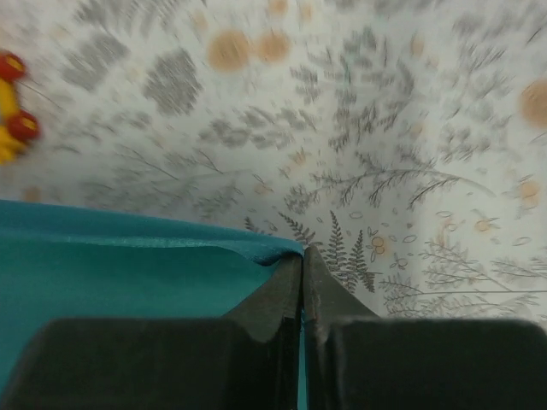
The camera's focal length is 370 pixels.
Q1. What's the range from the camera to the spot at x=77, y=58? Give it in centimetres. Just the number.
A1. 37.6

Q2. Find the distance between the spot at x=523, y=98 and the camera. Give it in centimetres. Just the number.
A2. 26.3

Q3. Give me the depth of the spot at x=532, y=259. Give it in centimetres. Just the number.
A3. 25.2

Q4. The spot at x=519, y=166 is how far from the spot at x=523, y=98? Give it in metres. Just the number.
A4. 0.053

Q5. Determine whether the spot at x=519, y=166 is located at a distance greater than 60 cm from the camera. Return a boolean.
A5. False

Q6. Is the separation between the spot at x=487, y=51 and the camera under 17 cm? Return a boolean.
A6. False

